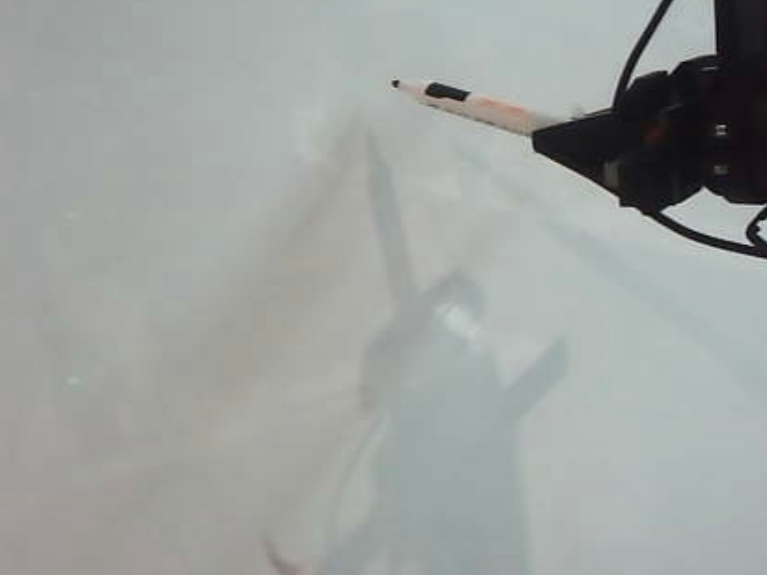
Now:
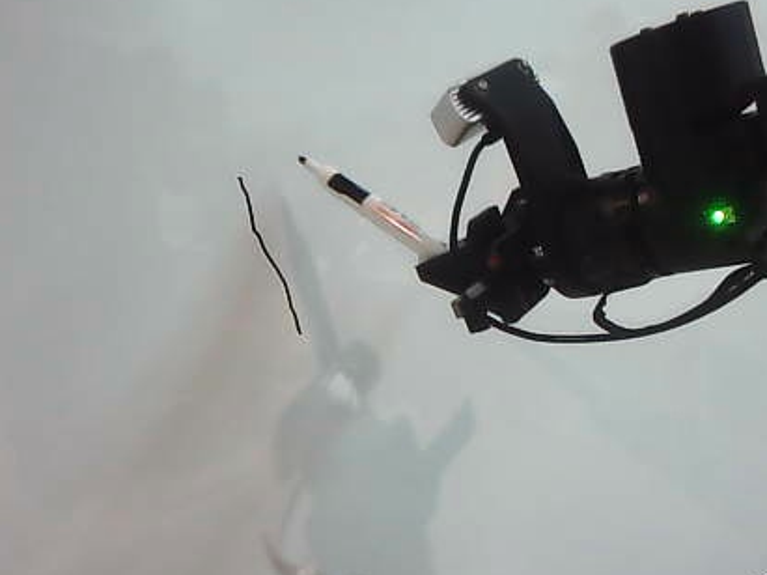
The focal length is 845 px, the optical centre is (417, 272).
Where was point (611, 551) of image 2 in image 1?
[740, 518]
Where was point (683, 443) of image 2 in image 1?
out of view
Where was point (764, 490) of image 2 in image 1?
out of view
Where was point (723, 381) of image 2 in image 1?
out of view
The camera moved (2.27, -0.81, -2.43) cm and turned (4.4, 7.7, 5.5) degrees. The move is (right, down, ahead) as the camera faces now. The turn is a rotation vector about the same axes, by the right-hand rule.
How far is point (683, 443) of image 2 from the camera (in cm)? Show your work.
Same point in image 1: out of view, so can't triangulate
Depth by eye ≈ 77.4 cm
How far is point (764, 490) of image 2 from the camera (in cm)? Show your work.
Same point in image 1: out of view, so can't triangulate
Depth by eye ≈ 83.4 cm
